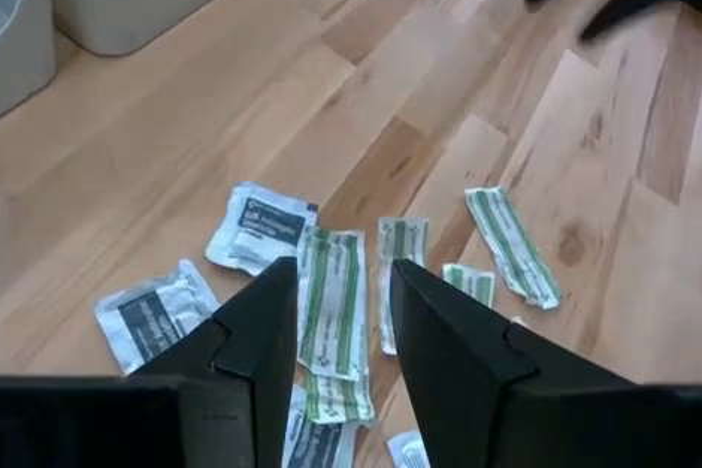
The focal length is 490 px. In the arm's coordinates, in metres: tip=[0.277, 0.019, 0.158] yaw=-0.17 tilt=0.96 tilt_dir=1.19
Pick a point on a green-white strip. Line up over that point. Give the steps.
Green-white strip: at (522, 266)
Spot straight below the gripper: (232, 410)
Offset right in the image ~ 0.180 m
Offset up in the image ~ 0.093 m
Image right, in the arm's axes = (cos(yaw), sin(yaw)) = (cos(-0.17), sin(-0.17)) = (0.986, -0.169)
Image up, in the arm's axes = (-sin(yaw), cos(yaw)) = (0.169, 0.986)
Move = offset right * image right + offset up * image up = 0.180 * (0.986, -0.169) + 0.093 * (0.169, 0.986) = (0.193, 0.061) m
Target = tip + move = (0.277, 0.019) + (0.193, 0.061) = (0.470, 0.080) m
Length of the move = sqrt(0.193**2 + 0.061**2) = 0.202 m
Lined up before the move (within 0.02 m)? 0.202 >= 0.02, so no
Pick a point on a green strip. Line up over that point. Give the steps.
Green strip: at (348, 310)
Spot straight below the gripper: (232, 410)
Offset right in the image ~ 0.060 m
Offset up in the image ~ 0.053 m
Image right, in the arm's axes = (cos(yaw), sin(yaw)) = (cos(-0.17), sin(-0.17)) = (0.986, -0.169)
Image up, in the arm's axes = (-sin(yaw), cos(yaw)) = (0.169, 0.986)
Move = offset right * image right + offset up * image up = 0.060 * (0.986, -0.169) + 0.053 * (0.169, 0.986) = (0.068, 0.042) m
Target = tip + move = (0.277, 0.019) + (0.068, 0.042) = (0.345, 0.061) m
Length of the move = sqrt(0.068**2 + 0.042**2) = 0.080 m
Lined up before the move (within 0.02 m)? 0.080 >= 0.02, so no
